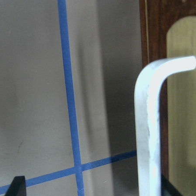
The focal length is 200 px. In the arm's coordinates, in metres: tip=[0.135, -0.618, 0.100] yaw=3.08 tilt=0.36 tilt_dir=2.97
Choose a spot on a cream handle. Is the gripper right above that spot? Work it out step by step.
Cream handle: at (147, 131)
Where the gripper would land: (52, 140)
Error right in the picture: about 0.024 m
Error up in the picture: about 0.046 m
Picture right, in the arm's axes = (cos(yaw), sin(yaw)) = (cos(3.08), sin(3.08)) = (-0.998, 0.062)
Picture up, in the arm's axes = (-sin(yaw), cos(yaw)) = (-0.062, -0.998)
Move = error right * picture right + error up * picture up = 0.024 * (-0.998, 0.062) + 0.046 * (-0.062, -0.998) = (-0.027, -0.044) m
Goal = tip + move = (0.135, -0.618) + (-0.027, -0.044) = (0.108, -0.662) m
Distance to move = sqrt((-0.027)^2 + (-0.044)^2) = 0.052 m
Lined up (within 0.02 m)? 0.052 >= 0.02, so no
